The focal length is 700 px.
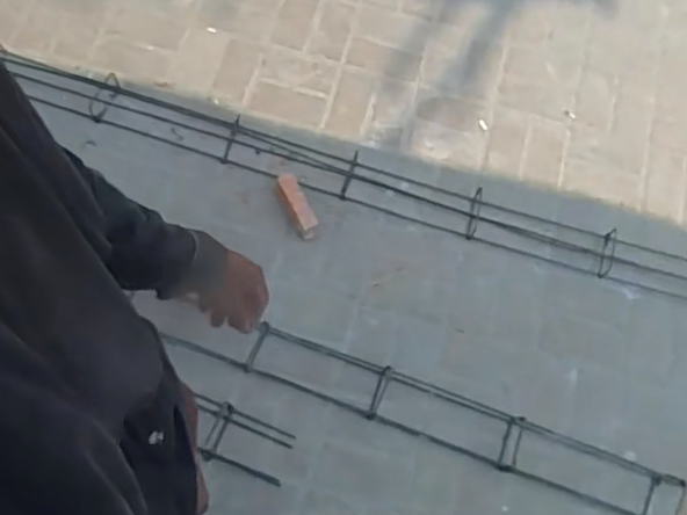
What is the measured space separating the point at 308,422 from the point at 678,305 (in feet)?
2.967

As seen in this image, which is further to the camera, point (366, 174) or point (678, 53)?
point (678, 53)

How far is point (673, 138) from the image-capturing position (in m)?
1.810

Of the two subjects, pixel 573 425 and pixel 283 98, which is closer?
pixel 573 425

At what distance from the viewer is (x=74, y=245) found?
0.363 meters

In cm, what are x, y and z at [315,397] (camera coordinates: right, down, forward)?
(-6.2, 30.6, 153.4)

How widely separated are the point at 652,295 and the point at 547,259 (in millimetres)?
257

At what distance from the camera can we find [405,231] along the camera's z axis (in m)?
1.676

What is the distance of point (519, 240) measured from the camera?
168.2cm

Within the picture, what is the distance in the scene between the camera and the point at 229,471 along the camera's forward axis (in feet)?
4.778

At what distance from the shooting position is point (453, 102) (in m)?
1.806

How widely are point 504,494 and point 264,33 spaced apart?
129.0cm

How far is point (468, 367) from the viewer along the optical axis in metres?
1.615

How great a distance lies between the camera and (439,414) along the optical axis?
5.046ft

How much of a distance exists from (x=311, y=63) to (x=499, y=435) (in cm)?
101.5

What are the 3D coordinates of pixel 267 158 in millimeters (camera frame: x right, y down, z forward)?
(-185, -241, 1707)

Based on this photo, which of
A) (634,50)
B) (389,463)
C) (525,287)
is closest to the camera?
(389,463)

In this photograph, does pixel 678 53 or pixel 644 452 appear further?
pixel 678 53

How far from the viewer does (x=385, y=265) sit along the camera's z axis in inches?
65.11

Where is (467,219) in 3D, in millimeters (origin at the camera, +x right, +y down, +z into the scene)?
(297, -90, 1684)

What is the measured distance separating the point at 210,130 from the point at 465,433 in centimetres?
92.9

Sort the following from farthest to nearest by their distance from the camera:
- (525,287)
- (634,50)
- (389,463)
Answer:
(634,50), (525,287), (389,463)

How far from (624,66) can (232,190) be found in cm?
108.5
